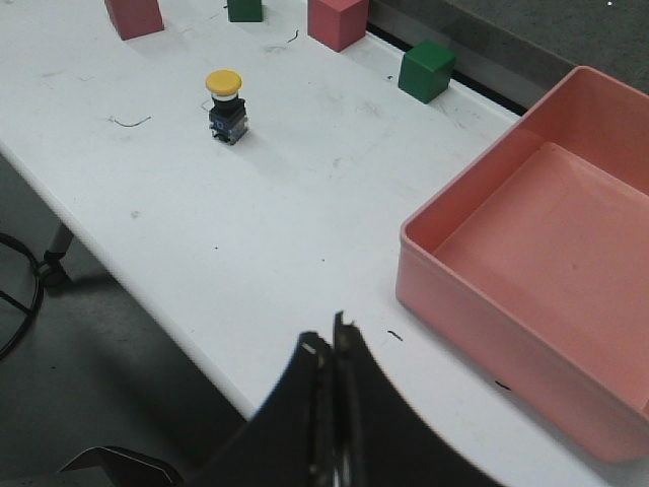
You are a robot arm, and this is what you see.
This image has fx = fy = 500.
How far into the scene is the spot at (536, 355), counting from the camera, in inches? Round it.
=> approx. 14in
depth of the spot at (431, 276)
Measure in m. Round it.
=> approx. 0.39m
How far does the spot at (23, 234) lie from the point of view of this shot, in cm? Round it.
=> approx. 142cm
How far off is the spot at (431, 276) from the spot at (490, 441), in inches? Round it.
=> approx. 5in
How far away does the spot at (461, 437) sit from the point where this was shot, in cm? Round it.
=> approx. 40cm
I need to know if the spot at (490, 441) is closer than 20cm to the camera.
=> no
